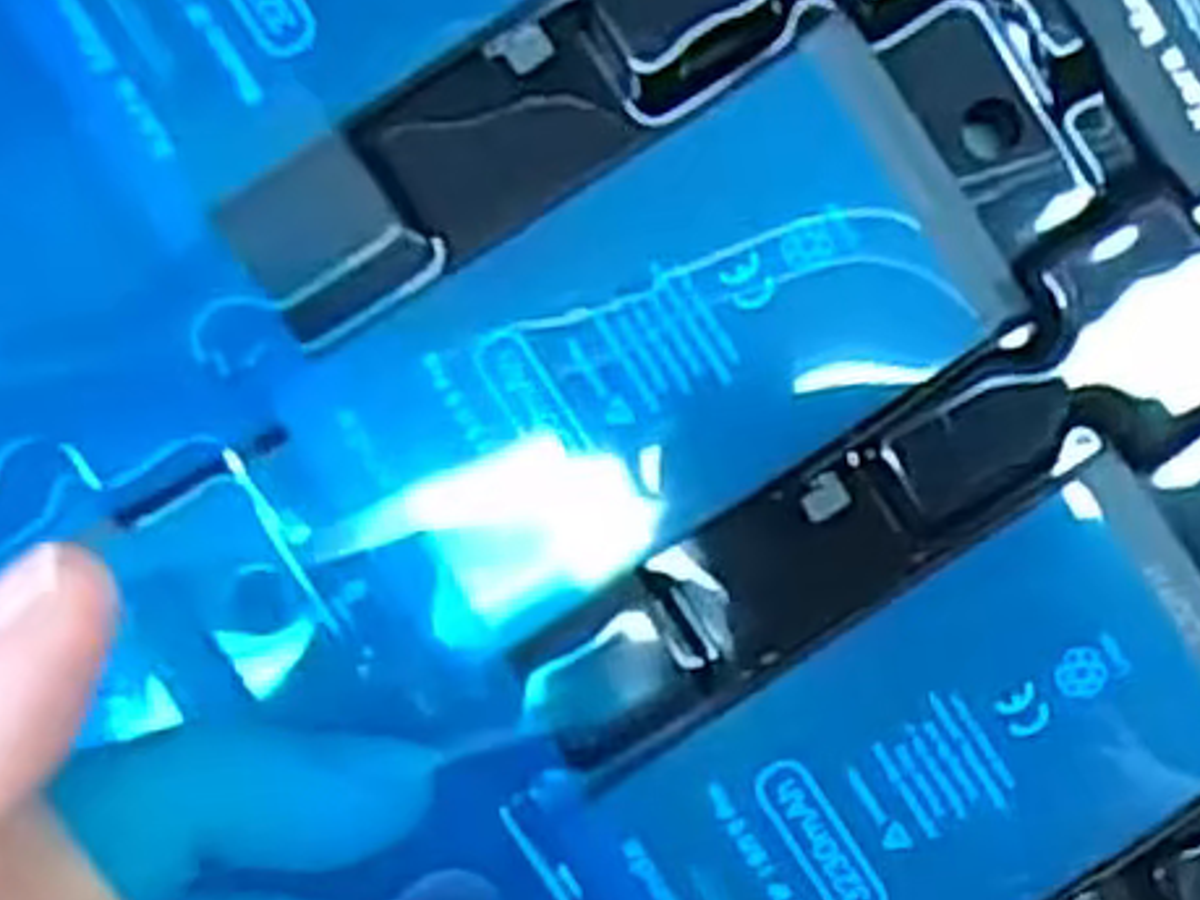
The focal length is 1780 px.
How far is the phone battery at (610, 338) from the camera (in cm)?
21.7
